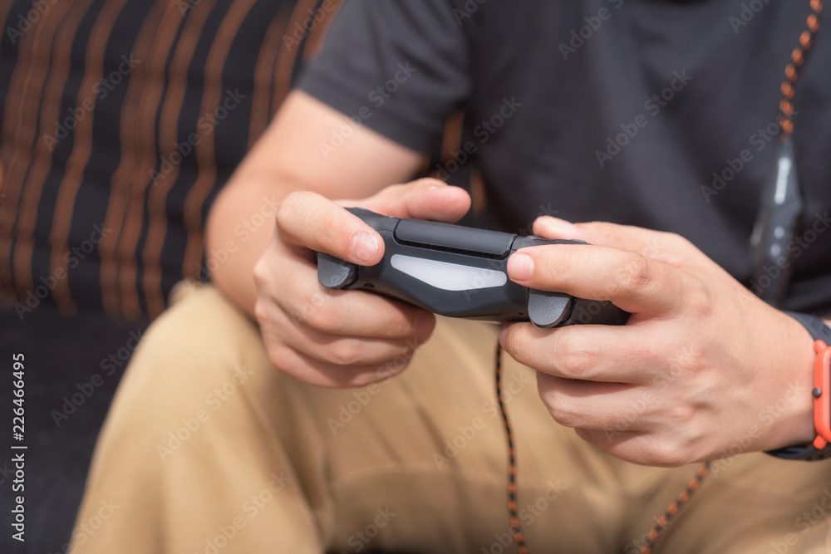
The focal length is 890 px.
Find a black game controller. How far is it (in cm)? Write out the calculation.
Location: (459, 275)
Edges: (317, 252), (626, 312)
Size in pixels = √((626 - 317)² + (312 - 252)²) = 315 px
Actual size ≈ 15.0 cm
Distance = focal length · actual size / size in pixels = 890 · 15.0 / 315 = 42.4 cm
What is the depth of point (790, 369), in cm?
45.6
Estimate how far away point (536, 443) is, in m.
0.58
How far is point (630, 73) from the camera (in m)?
0.60
